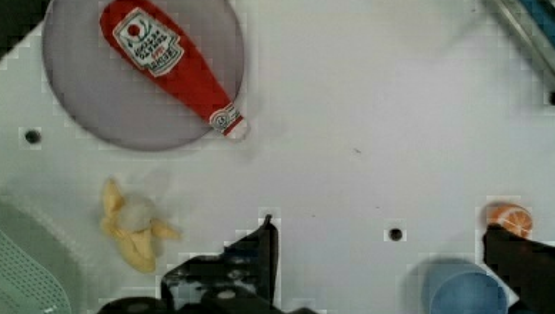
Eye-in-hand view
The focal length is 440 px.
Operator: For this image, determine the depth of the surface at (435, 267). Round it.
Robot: about 22in
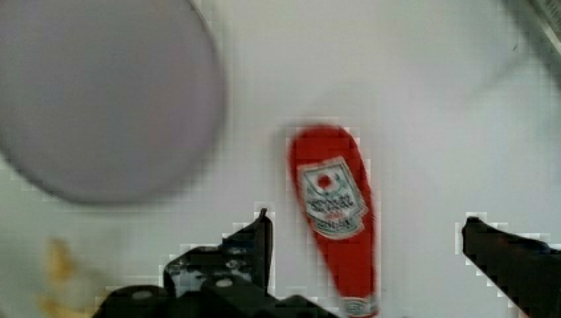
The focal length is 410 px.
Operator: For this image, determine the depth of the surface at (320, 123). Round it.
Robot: about 16in
